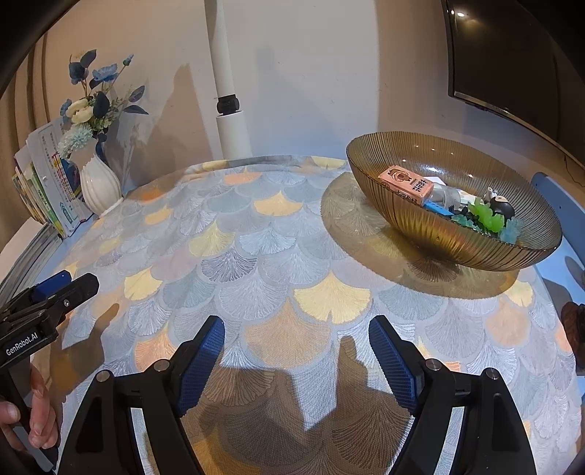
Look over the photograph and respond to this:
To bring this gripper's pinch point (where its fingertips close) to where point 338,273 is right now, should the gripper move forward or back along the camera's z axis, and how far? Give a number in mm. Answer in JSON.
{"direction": "forward", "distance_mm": 53}

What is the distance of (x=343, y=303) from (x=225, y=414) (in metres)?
0.11

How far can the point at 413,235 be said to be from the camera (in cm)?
16.1

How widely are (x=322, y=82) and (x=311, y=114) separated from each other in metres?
0.07

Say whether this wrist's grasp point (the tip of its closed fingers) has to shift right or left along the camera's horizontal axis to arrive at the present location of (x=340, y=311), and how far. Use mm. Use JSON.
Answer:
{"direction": "right", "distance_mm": 31}

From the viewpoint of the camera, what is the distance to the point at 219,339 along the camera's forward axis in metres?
0.11

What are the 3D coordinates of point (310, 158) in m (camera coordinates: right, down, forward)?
(0.023, -0.156, 0.330)

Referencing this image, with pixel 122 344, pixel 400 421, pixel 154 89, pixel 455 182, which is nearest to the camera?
pixel 400 421

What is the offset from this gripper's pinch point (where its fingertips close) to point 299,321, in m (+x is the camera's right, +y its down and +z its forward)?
(0.002, 0.008, 0.024)

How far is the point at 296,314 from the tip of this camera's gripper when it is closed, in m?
0.03

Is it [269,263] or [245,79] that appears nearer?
[269,263]

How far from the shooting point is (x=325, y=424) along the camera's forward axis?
0.10 meters

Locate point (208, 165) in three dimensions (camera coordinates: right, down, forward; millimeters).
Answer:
(-149, -159, 341)

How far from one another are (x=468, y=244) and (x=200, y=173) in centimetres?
37.8

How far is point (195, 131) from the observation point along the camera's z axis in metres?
0.38

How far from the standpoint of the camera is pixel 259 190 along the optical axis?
282mm

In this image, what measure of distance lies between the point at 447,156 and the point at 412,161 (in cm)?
6.3

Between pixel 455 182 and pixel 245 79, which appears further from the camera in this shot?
pixel 245 79

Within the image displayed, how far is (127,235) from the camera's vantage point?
0.27m

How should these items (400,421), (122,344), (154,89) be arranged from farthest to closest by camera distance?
(154,89) > (122,344) > (400,421)

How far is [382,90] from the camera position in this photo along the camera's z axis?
0.957 feet

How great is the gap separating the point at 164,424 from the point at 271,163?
1.138ft

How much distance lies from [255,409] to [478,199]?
0.29 meters

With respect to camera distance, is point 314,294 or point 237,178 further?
point 237,178

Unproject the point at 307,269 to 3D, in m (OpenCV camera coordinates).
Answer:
(0.010, 0.010, 0.188)

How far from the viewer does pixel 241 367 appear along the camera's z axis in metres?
0.13

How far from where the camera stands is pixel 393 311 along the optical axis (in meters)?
0.15
